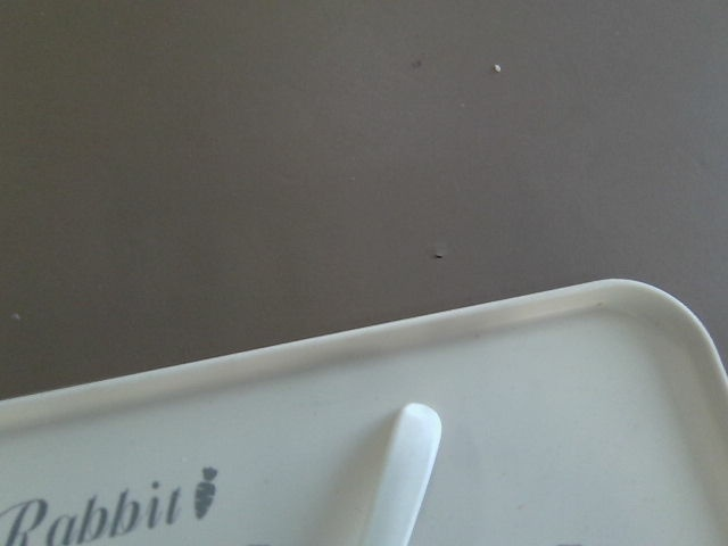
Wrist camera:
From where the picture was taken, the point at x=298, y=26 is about 0.252 m away.
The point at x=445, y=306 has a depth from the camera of 0.214 m.
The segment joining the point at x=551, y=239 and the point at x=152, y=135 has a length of 0.180 m.
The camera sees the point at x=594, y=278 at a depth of 0.218 m.
